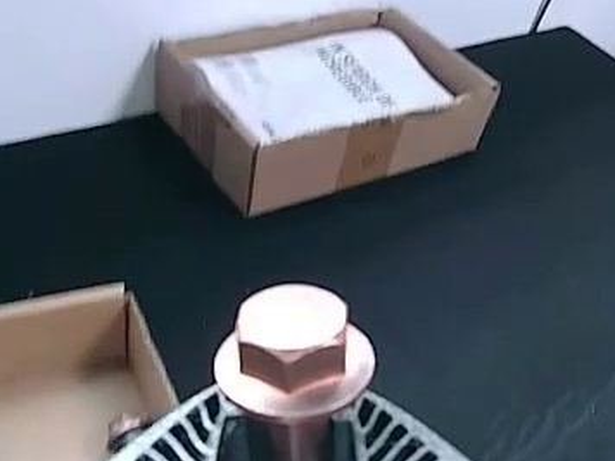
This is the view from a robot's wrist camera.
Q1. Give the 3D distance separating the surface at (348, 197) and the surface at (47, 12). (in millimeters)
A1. ~191 mm

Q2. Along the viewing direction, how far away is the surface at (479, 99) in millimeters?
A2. ~499 mm

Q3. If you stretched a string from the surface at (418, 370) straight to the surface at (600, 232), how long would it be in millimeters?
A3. ~195 mm

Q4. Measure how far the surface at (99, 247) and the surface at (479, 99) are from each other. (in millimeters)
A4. ~252 mm

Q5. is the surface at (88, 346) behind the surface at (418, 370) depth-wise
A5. no

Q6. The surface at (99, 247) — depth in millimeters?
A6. ~404 mm

